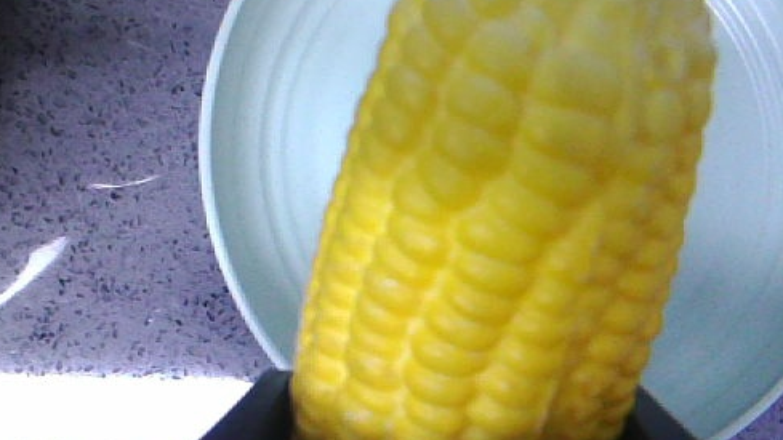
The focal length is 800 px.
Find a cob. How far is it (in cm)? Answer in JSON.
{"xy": [498, 256], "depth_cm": 8.6}
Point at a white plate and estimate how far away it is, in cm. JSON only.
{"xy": [778, 218], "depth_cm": 25.0}
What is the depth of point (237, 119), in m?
0.229
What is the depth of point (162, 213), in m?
0.246
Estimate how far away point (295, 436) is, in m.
0.099
